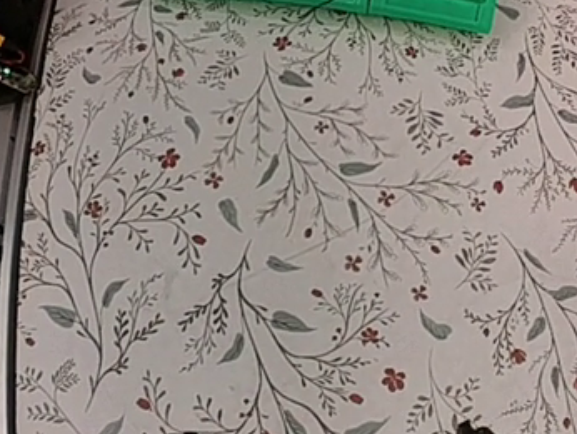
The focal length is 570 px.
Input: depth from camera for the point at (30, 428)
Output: It's about 36.9 cm away.
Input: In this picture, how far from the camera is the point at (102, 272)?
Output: Its depth is about 42.7 cm.
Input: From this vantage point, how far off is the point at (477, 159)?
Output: Depth: 46.3 cm.
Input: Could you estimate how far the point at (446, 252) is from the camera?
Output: It's roughly 42.5 cm from the lens.
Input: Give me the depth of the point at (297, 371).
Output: The depth is 38.7 cm.
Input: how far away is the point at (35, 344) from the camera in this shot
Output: About 40.0 cm.
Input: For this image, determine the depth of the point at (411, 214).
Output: About 44.1 cm.
